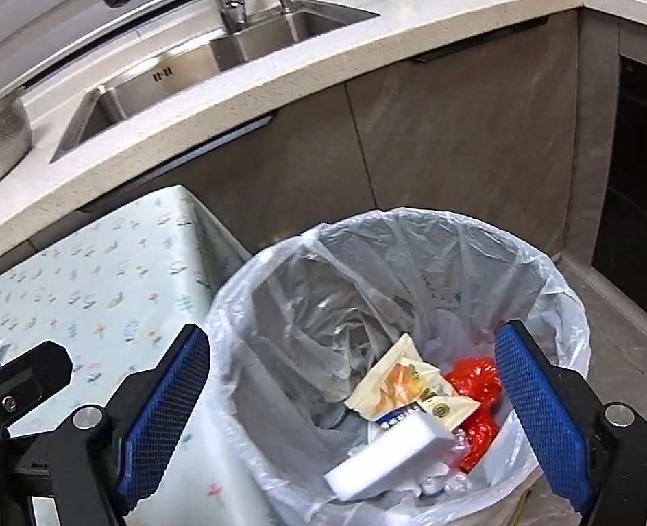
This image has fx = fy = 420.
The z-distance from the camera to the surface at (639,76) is 558 mm.
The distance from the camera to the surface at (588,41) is 625 mm.
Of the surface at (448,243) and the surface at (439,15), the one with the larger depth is the surface at (439,15).
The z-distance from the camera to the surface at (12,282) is 476 mm.
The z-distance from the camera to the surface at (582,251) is 994 mm.
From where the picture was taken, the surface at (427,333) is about 450 mm away.
